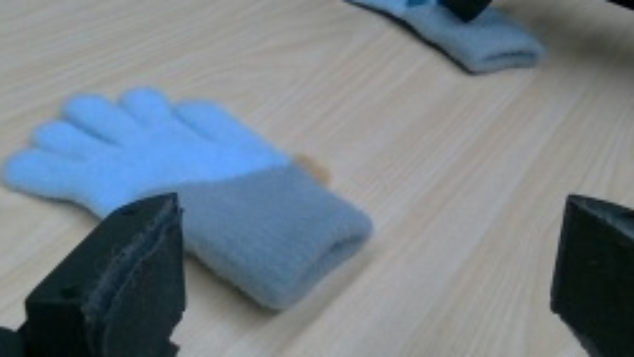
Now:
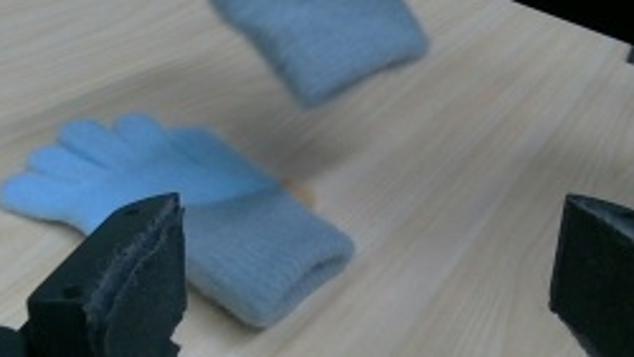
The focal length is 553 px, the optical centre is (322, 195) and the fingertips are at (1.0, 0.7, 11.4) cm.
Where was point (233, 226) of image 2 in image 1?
[248, 204]
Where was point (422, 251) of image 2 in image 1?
[442, 230]
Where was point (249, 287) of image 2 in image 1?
[266, 268]
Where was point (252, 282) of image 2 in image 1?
[268, 262]
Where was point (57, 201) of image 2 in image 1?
[63, 178]
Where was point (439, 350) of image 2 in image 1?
[462, 332]
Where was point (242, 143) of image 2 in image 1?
[253, 117]
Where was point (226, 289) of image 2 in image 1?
[242, 270]
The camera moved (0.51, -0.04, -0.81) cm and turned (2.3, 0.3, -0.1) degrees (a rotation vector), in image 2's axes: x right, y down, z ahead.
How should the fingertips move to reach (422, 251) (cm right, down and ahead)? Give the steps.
In image 1: (442, 230)
Lens distortion: small
Without the rotation = (442, 230) rotated by (-2.3, -0.3, 0.1) degrees = (439, 253)
Shift in x = 439 - 422 = 17 px
Pixels from centre = 439 - 322 = 117 px
Depth = (focal length * move right - pixels from centre * move ahead) / shift = (553 * 0.51 - 117 * (-0.81)) / 17 = (282.03 - (-94.77)) / 17 = 376.8 / 17 = 22.2 cm
Right of the camera = (x - centre x) * depth / focal length = (422 - 322) * 22.2 / 553 = 4.0 cm
Down from the camera = (y - centre y) * depth / focal length = (251 - 195) * 22.2 / 553 = 2.2 cm
From the fingertips = (right, down, depth) - fingertips = (4.0, 2.2, 22.2) - (1.0, 0.7, 11.4) = (3.0, 1.5, 10.8) cm
Between the fingers? no
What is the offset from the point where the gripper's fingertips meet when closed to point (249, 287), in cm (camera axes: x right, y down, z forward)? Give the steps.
In image 1: (266, 268)
Lens distortion: small
Without the rotation = (266, 268) rotated by (-2.3, -0.3, 0.1) degrees = (263, 291)
Shift in x = 263 - 249 = 14 px
Pixels from centre = 263 - 322 = -59 px
Depth = (focal length * move right - pixels from centre * move ahead) / shift = (553 * 0.51 - (-59) * (-0.81)) / 14 = (282.03 - 47.79) / 14 = 234.24 / 14 = 16.7 cm
Right of the camera = (x - centre x) * depth / focal length = (249 - 322) * 16.7 / 553 = -2.2 cm
Down from the camera = (y - centre y) * depth / focal length = (287 - 195) * 16.7 / 553 = 2.8 cm
From the fingertips = (right, down, depth) - fingertips = (-2.2, 2.8, 16.7) - (1.0, 0.7, 11.4) = (-3.2, 2.1, 5.3) cm
Between the fingers? no
